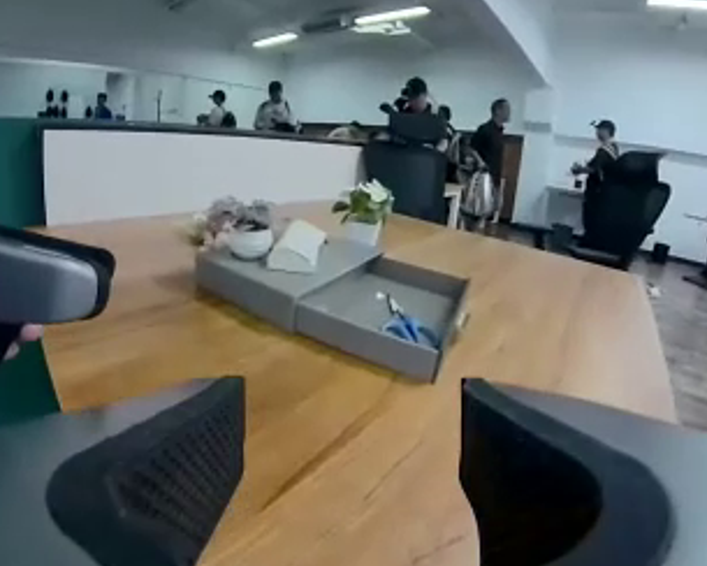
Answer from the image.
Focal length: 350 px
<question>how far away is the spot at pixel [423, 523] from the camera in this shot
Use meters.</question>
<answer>0.216 m</answer>
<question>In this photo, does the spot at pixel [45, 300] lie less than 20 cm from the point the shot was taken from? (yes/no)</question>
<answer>Yes</answer>
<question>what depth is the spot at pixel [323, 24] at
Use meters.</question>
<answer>4.491 m</answer>
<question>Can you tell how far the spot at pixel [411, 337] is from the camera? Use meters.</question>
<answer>0.410 m</answer>
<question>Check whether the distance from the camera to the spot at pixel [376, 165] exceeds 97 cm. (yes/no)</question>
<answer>Yes</answer>
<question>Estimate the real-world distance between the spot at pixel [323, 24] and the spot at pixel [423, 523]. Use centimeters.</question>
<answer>597.4 cm</answer>
